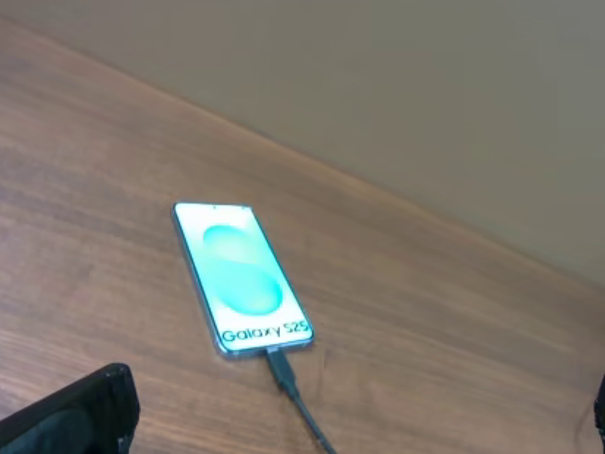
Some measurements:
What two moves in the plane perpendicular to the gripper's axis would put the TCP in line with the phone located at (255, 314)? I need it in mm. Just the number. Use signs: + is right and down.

(-81, 132)

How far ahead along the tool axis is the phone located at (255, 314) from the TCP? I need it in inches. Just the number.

7.8

